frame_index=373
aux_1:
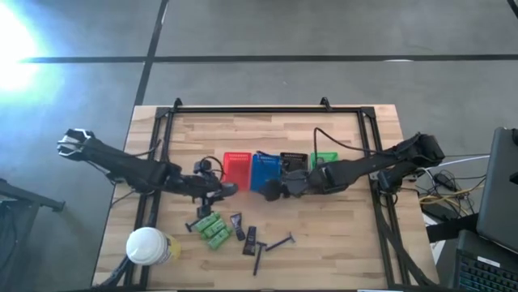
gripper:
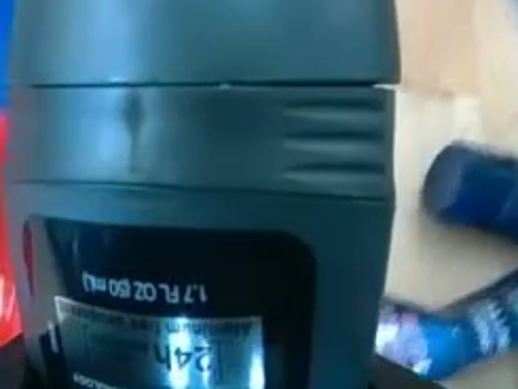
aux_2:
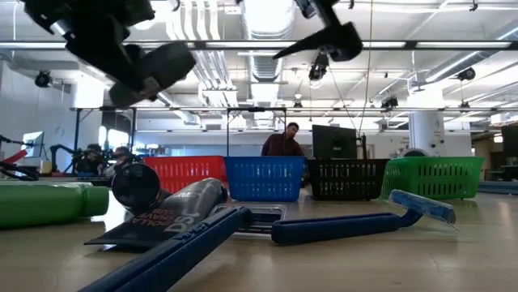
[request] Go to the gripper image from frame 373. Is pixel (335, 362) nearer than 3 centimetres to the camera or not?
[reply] no
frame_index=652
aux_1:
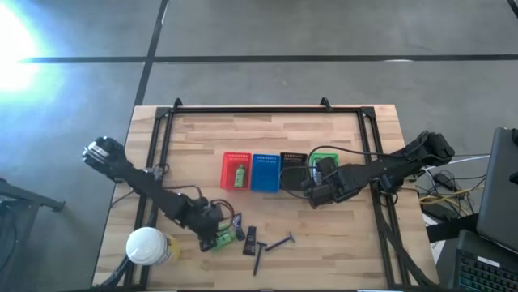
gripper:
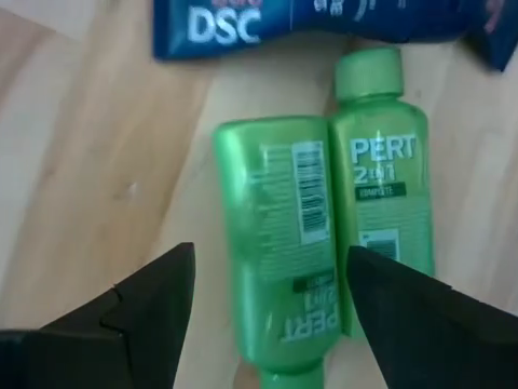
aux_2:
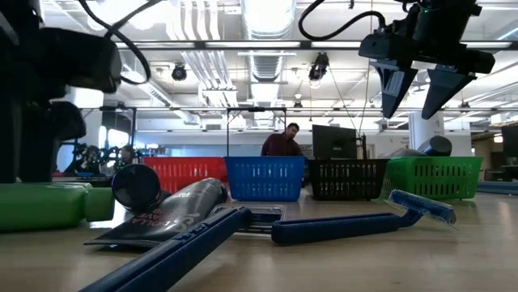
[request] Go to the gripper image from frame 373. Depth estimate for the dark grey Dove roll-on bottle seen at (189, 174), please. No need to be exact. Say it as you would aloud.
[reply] seven centimetres
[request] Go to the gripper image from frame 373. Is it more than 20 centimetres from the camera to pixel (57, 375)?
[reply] no
